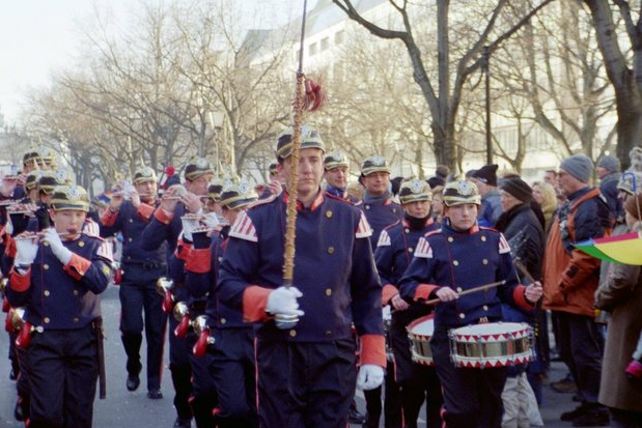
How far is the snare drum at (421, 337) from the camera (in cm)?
836.7
